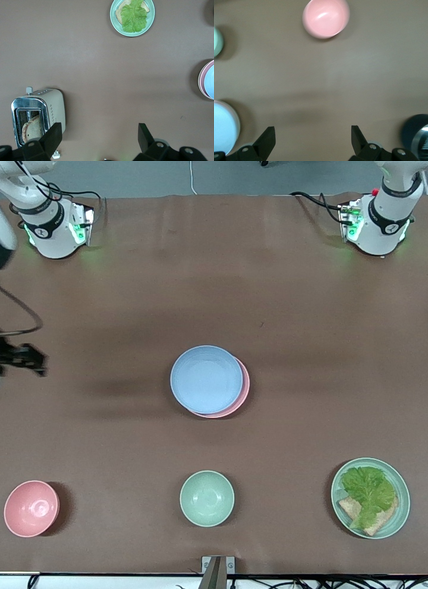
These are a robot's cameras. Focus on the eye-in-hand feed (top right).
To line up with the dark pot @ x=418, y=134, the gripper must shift right.
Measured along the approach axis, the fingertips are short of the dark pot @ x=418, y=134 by 19.0 cm.
